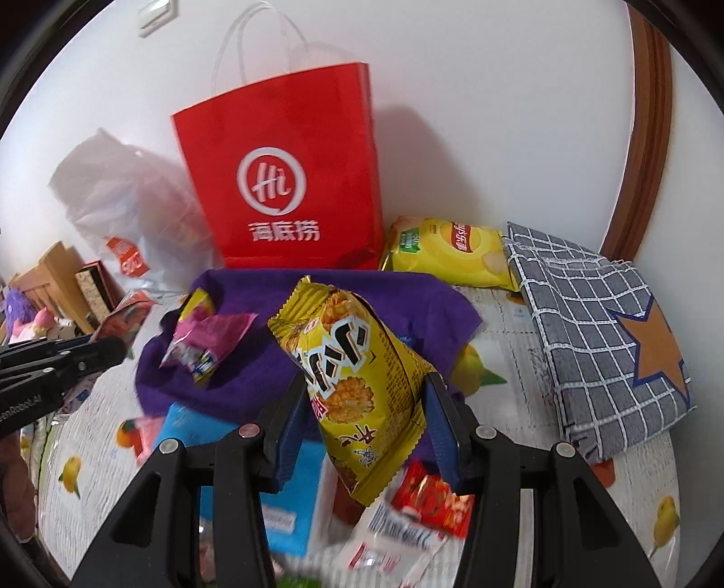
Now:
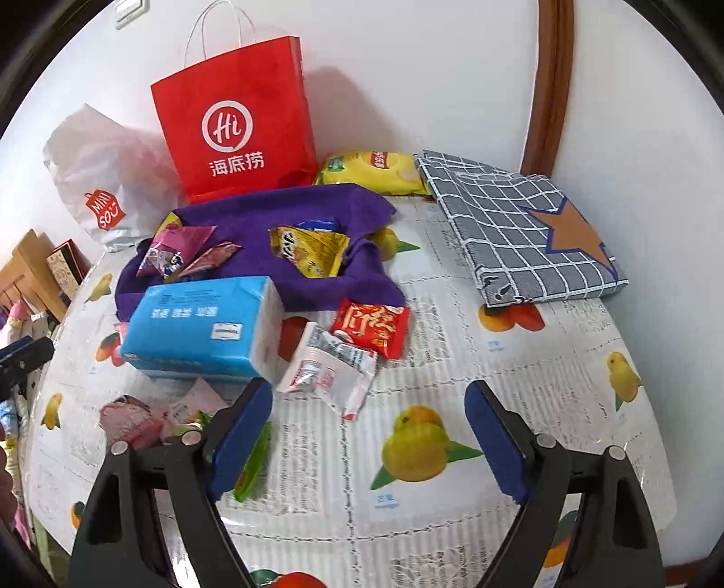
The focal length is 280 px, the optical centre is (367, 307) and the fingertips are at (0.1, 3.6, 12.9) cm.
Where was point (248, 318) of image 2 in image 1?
[304, 509]
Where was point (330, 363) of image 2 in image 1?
[394, 549]
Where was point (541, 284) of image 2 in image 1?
[624, 436]
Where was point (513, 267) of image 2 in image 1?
[602, 417]
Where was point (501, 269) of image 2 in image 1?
[591, 425]
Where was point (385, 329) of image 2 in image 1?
[460, 511]
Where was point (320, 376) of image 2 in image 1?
[382, 565]
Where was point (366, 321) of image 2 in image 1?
[440, 500]
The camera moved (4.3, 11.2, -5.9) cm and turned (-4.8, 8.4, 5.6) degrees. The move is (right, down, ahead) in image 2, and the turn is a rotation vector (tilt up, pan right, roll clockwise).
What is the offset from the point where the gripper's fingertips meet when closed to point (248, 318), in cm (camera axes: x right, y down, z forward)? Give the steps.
In image 1: (304, 509)
Lens distortion: too large to triangulate
Depth ≈ 20.3 cm
Right of the camera ≈ -9.3 cm
Down from the camera ≈ 0.8 cm
Offset = (right, down, depth) − fingertips = (-9.3, 0.8, 20.3) − (0.1, 3.6, 12.9) = (-9.4, -2.8, 7.4) cm
Would the fingertips close on that exact spot? no
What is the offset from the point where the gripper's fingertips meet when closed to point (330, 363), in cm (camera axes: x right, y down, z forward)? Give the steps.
In image 1: (394, 549)
Lens distortion: too large to triangulate
Depth ≈ 21.4 cm
Right of the camera = (x − centre x) × depth ÷ focal length = (330 − 367) × 21.4 ÷ 280 = -2.8 cm
Down from the camera = (y − centre y) × depth ÷ focal length = (363 − 307) × 21.4 ÷ 280 = 4.3 cm
Offset = (right, down, depth) − fingertips = (-2.8, 4.3, 21.4) − (0.1, 3.6, 12.9) = (-2.9, 0.7, 8.5) cm
Would the fingertips close on that exact spot? no
